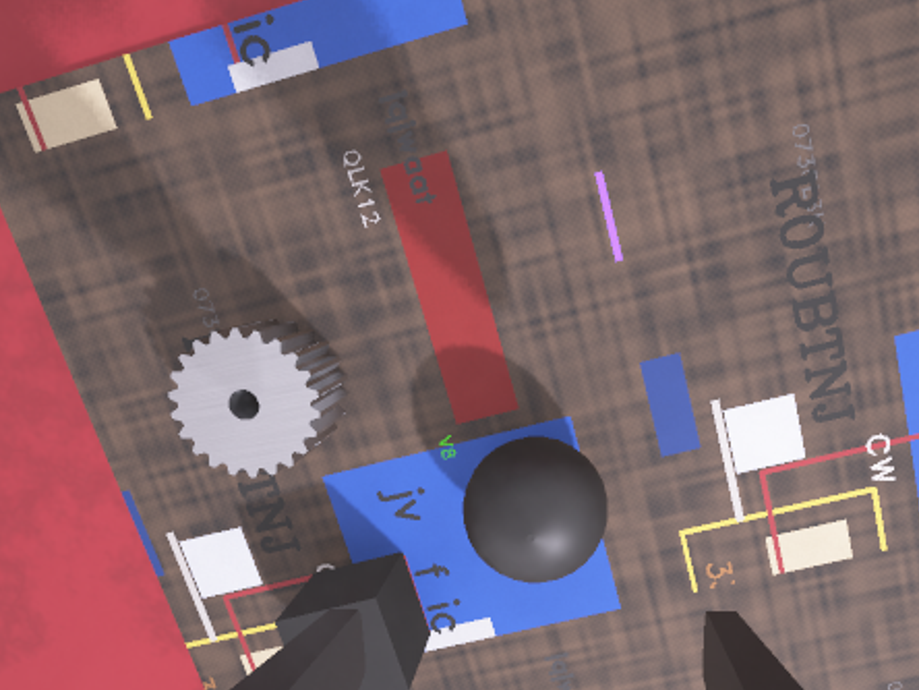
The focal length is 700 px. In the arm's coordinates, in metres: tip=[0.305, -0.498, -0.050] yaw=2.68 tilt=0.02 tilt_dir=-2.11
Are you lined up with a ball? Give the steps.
Ball: pixel (535, 510)
Where the gripper would land: (542, 556)
Error right in the picture ≈ -0.001 m
Error up in the picture ≈ 0.012 m
Picture right, in the arm's axes = (cos(yaw), sin(yaw)) = (cos(2.68), sin(2.68)) = (-0.895, 0.445)
Picture up, in the arm's axes = (-sin(yaw), cos(yaw)) = (-0.445, -0.895)
Move = error right × picture right + error up × picture up = -0.001 × (-0.895, 0.445) + 0.012 × (-0.445, -0.895) = (-0.004, -0.011) m
New position = tip + move = (0.305, -0.498) + (-0.004, -0.011) = (0.301, -0.509) m
Length of the move = √((-0.004)² + (-0.011)²) = 0.012 m
Lined up (within 0.02 m)? 0.012 < 0.02, so yes
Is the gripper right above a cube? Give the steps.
Cube: pixel (383, 618)
Where the gripper would land: (542, 556)
Error right in the picture ≈ -0.044 m
Error up in the picture ≈ -0.023 m
Picture right, in the arm's axes = (cos(yaw), sin(yaw)) = (cos(2.68), sin(2.68)) = (-0.895, 0.445)
Picture up, in the arm's axes = (-sin(yaw), cos(yaw)) = (-0.445, -0.895)
Move = error right × picture right + error up × picture up = -0.044 × (-0.895, 0.445) + (-0.023) × (-0.445, -0.895) = (0.050, 0.001) m
New position = tip + move = (0.305, -0.498) + (0.050, 0.001) = (0.355, -0.497) m
Length of the move = √(0.050² + 0.001²) = 0.050 m
Lined up (within 0.02 m)? 0.050 ≥ 0.02, so no
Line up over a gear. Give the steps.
Gear: pixel (278, 388)
Where the gripper would land: (542, 556)
Error right in the picture ≈ -0.068 m
Error up in the picture ≈ 0.040 m
Picture right, in the arm's axes = (cos(yaw), sin(yaw)) = (cos(2.68), sin(2.68)) = (-0.895, 0.445)
Picture up, in the arm's axes = (-sin(yaw), cos(yaw)) = (-0.445, -0.895)
Move = error right × picture right + error up × picture up = -0.068 × (-0.895, 0.445) + 0.040 × (-0.445, -0.895) = (0.043, -0.066) m
New position = tip + move = (0.305, -0.498) + (0.043, -0.066) = (0.348, -0.564) m
Length of the move = √(0.043² + (-0.066)²) = 0.079 m
Lined up already (within 0.02 m)? 0.079 ≥ 0.02, so no
